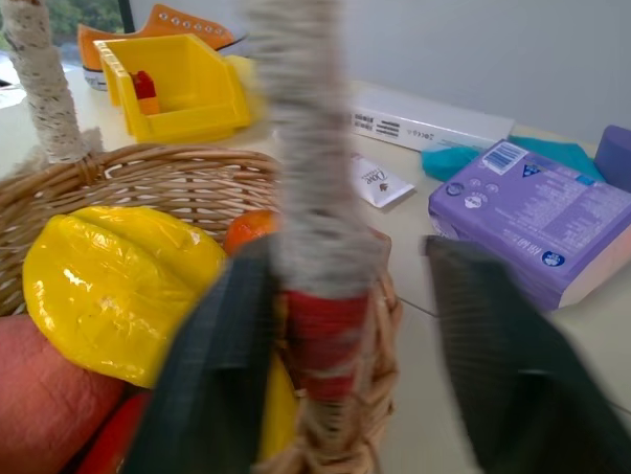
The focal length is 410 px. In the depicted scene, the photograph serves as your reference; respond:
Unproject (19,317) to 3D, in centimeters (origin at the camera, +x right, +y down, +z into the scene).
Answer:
(-12.9, 3.5, 17.7)

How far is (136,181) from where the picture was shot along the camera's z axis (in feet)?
0.77

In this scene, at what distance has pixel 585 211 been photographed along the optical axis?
272 mm

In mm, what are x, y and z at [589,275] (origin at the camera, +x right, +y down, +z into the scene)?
(182, 26, 274)

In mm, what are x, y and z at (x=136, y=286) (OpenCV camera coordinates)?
(-72, 20, 166)

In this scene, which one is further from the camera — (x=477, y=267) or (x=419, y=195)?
(x=419, y=195)

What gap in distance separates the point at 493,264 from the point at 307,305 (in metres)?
0.04

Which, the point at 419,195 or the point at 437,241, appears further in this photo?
the point at 419,195

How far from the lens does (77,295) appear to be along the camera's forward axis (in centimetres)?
16.4

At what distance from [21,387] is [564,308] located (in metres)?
0.31

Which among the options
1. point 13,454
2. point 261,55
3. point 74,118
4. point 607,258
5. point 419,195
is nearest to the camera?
point 261,55

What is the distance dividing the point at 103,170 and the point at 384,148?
0.33 m

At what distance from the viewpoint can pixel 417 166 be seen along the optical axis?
1.459 feet

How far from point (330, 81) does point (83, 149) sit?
189mm

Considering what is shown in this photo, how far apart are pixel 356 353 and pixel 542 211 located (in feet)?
0.79

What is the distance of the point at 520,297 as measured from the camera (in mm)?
71

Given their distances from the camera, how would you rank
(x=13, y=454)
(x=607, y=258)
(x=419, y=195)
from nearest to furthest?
(x=13, y=454), (x=607, y=258), (x=419, y=195)

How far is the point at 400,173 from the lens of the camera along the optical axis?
0.43 metres

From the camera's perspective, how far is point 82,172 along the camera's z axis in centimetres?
21.4

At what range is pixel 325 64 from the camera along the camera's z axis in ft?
0.22

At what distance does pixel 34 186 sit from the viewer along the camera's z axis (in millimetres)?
203

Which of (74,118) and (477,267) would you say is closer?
(477,267)

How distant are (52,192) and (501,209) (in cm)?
27.9
